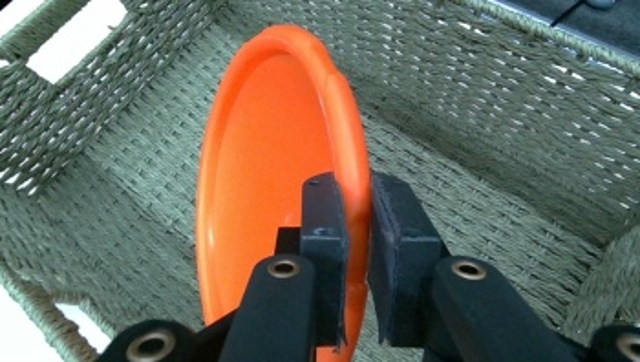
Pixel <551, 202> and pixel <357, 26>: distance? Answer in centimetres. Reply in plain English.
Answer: The distance is about 18.3 cm.
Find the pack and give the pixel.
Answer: I don't see the pack anywhere in the frame.
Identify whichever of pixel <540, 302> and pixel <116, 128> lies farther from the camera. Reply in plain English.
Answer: Pixel <116, 128> sits farther back.
